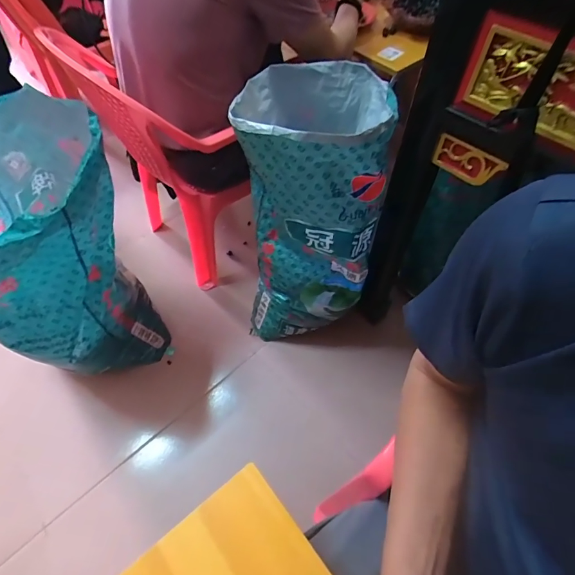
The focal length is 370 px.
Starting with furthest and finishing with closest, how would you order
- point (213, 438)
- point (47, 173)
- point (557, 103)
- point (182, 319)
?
1. point (182, 319)
2. point (213, 438)
3. point (47, 173)
4. point (557, 103)

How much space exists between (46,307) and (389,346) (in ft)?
2.663

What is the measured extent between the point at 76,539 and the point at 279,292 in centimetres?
74.2

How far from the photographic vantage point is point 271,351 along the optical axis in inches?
40.68

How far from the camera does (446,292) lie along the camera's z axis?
290mm

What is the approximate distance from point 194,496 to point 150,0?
1097mm

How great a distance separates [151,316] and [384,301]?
0.650 metres

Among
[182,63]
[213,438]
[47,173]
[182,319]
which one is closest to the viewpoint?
[182,63]

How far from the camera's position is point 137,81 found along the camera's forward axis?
756 mm

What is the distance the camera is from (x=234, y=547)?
1.241 feet

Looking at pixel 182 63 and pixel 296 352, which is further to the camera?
pixel 296 352

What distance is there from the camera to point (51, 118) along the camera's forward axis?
66.8cm

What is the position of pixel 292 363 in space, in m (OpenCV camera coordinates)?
(0.014, 0.214, 1.036)

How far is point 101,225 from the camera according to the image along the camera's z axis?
2.337 ft

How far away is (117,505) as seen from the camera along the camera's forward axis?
91.3cm

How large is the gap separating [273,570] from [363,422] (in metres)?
0.701

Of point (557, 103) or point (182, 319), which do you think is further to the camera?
point (182, 319)

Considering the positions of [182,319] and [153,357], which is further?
[182,319]

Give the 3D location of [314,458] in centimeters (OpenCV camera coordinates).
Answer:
(7.5, 47.1, 101.9)

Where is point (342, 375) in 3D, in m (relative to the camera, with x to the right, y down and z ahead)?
(0.154, 0.246, 1.036)

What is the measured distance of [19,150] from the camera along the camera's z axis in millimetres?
743

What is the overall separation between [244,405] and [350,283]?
47.1cm

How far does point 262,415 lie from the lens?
1033 mm
